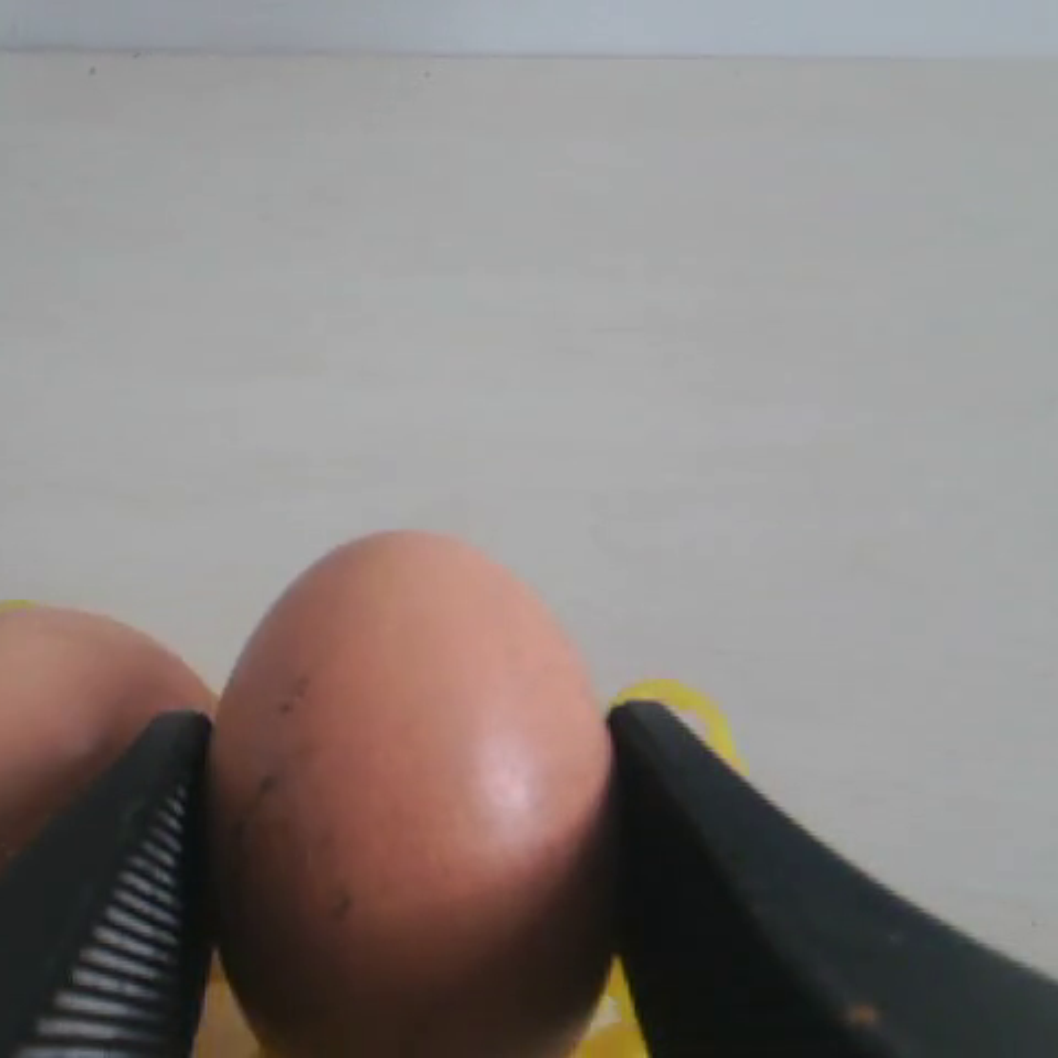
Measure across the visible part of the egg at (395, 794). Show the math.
Real size ≈ 3.7 cm
Edges: (208, 794), (609, 794)
Size in the image = 609 - 208 = 401 px
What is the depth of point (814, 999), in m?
0.07
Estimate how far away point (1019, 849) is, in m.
0.18
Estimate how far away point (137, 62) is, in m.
0.38
